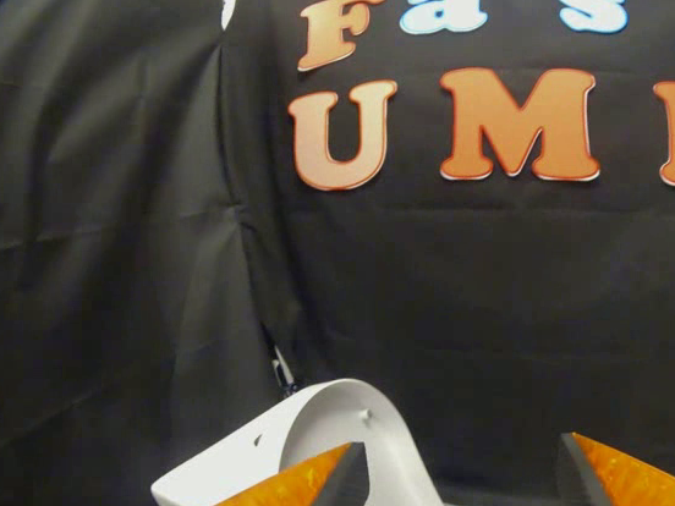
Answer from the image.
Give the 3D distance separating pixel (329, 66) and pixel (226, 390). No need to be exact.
1.25 m.
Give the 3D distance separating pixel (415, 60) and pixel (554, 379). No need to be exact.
1.14 m.
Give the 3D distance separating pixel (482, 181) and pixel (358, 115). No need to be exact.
0.43 m.
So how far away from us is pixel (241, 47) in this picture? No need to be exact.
1.25 m.
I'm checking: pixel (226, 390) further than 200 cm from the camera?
No.
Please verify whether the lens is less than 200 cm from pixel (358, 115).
Yes.
